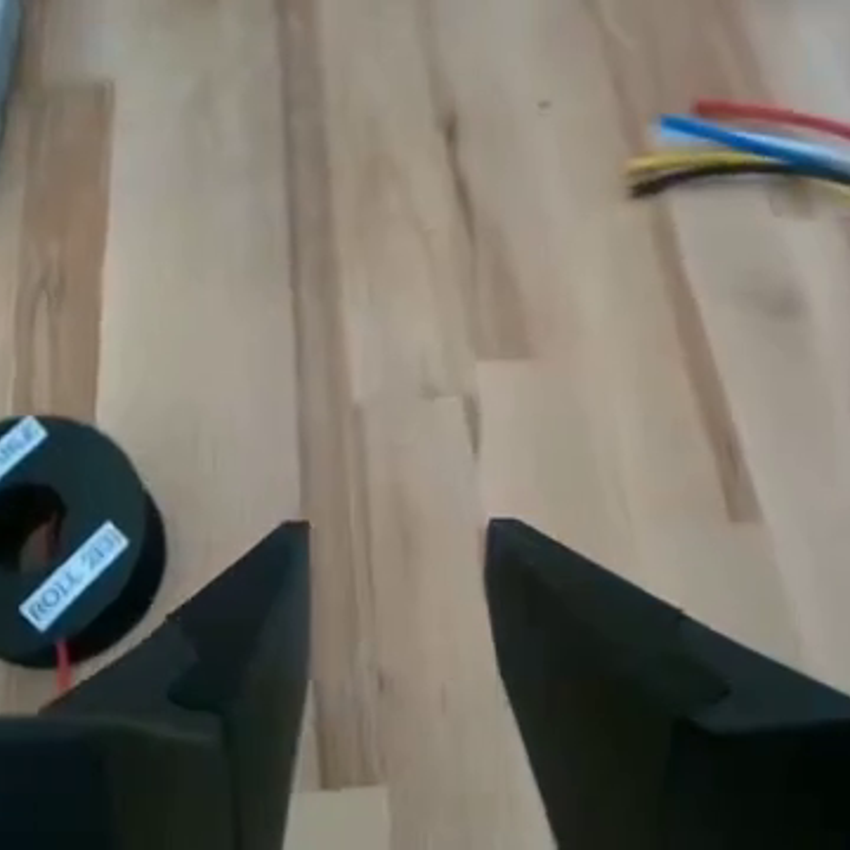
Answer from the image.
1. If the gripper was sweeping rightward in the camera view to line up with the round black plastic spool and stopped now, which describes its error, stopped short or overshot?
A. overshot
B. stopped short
A
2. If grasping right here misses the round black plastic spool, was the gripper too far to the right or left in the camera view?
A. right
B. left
A
